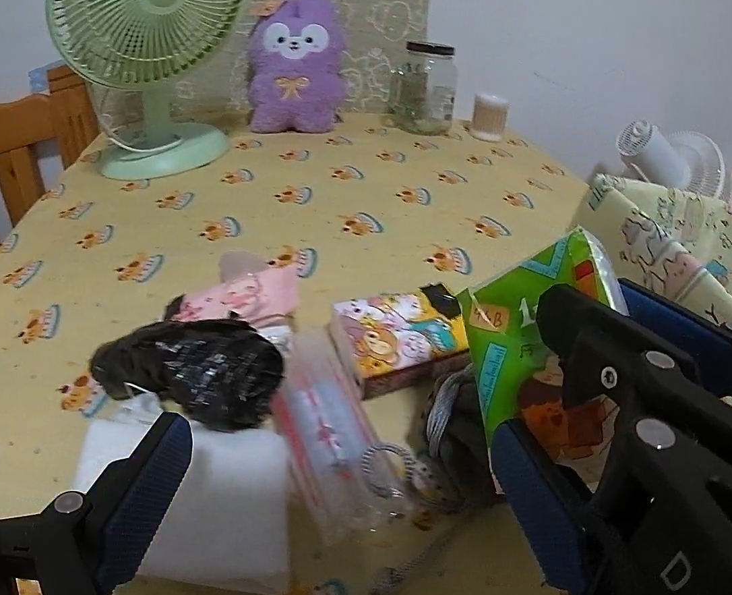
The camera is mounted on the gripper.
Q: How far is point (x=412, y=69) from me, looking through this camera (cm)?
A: Estimated at 53.2 centimeters.
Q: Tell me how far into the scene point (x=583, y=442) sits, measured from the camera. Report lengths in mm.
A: Its depth is about 100 millimeters.
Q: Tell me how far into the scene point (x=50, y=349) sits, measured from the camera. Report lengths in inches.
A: Roughly 8.0 inches.
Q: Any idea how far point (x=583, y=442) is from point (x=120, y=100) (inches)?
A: The distance is about 28.9 inches.
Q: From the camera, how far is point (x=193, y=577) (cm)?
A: It's 11.2 centimeters away.
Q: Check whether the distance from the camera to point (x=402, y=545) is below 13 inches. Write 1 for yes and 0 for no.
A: 1
